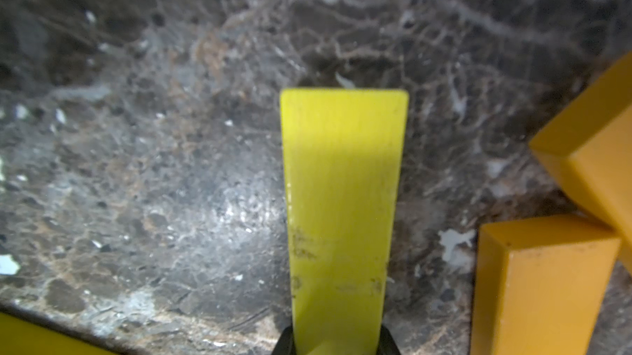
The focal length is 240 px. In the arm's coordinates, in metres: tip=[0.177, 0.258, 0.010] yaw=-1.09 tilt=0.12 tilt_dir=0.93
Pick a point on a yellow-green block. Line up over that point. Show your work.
Yellow-green block: pixel (341, 205)
Going straight down, the gripper lands at: (334, 334)
Offset right in the picture ≈ 0.002 m
Offset up in the picture ≈ 0.058 m
Picture right, in the arm's axes = (cos(yaw), sin(yaw)) = (cos(-1.09), sin(-1.09)) = (0.462, -0.887)
Picture up, in the arm's axes = (-sin(yaw), cos(yaw)) = (0.887, 0.462)
Move = offset right × picture right + offset up × picture up = 0.002 × (0.462, -0.887) + 0.058 × (0.887, 0.462) = (0.052, 0.025) m
New position = tip + move = (0.177, 0.258) + (0.052, 0.025) = (0.229, 0.283) m
Length of the move = √(0.052² + 0.025²) = 0.058 m
Lined up before moving (within 0.02 m)? 0.058 ≥ 0.02, so no
